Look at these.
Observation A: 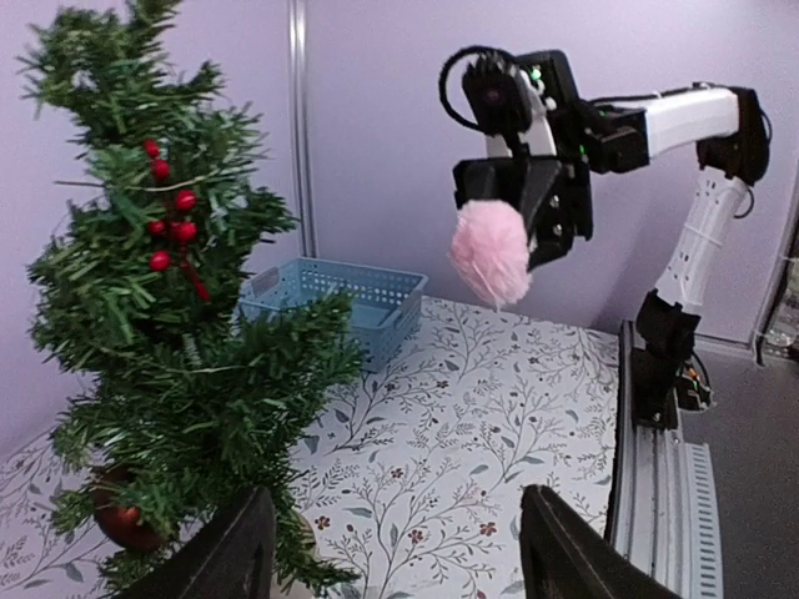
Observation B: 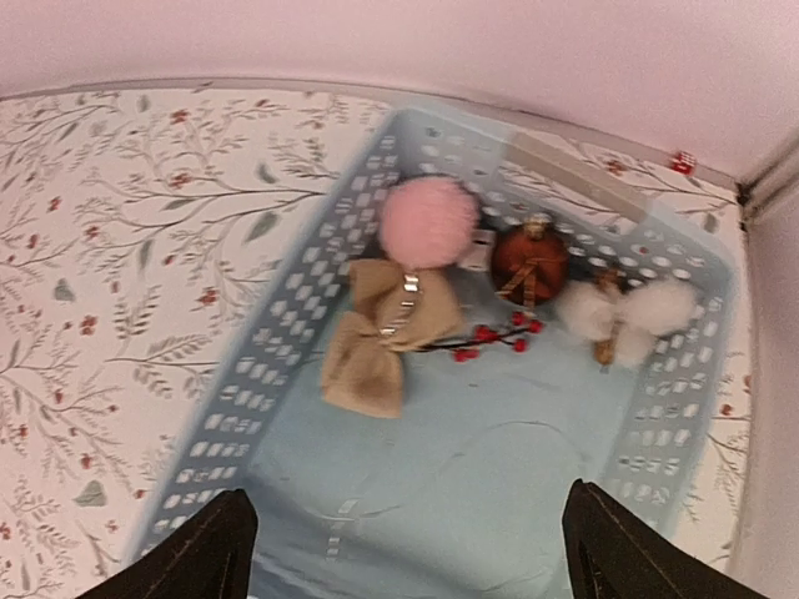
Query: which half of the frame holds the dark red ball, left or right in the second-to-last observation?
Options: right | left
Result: left
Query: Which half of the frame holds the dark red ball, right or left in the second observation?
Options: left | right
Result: right
